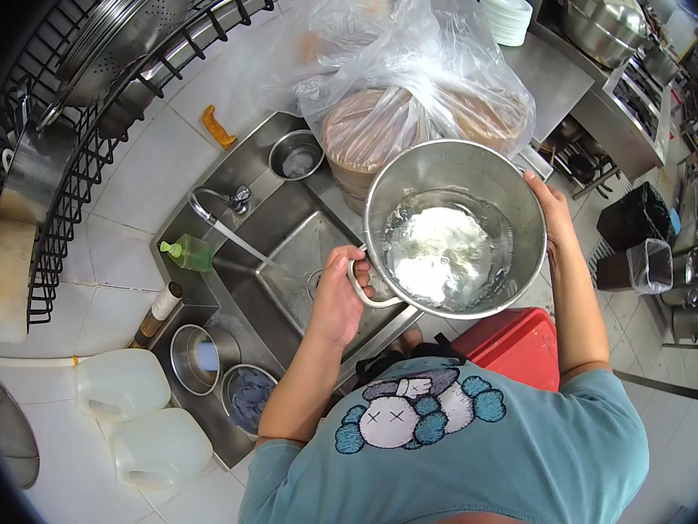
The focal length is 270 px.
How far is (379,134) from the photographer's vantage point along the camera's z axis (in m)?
0.401

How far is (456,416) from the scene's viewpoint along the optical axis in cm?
22.8

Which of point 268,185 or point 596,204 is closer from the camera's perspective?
point 268,185

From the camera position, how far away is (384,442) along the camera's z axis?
0.740 ft

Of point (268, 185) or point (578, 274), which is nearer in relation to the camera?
point (578, 274)

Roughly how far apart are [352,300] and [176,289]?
0.429 meters

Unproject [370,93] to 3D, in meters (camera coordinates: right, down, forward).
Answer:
(0.035, -0.303, 0.414)

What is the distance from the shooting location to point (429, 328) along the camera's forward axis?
55.60 inches

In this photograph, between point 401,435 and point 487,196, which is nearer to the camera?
point 401,435

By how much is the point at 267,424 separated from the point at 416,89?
59.8cm

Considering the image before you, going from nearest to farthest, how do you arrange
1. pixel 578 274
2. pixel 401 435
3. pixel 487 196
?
pixel 401 435
pixel 578 274
pixel 487 196

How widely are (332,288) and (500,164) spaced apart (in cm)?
31.2

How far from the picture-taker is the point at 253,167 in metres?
0.694

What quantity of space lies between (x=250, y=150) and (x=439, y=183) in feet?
1.626

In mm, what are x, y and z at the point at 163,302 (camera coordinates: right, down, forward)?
(-422, 89, 497)

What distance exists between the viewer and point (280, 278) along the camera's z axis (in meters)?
0.954

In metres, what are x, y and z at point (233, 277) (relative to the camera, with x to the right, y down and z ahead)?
(-0.359, 0.046, 0.783)

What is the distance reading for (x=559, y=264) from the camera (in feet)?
0.965

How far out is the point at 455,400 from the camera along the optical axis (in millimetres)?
249

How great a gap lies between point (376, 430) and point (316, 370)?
115 mm

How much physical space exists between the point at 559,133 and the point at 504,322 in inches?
48.06

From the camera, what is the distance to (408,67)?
34.8 cm

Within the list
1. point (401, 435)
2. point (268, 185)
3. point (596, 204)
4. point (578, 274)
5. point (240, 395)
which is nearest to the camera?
point (401, 435)
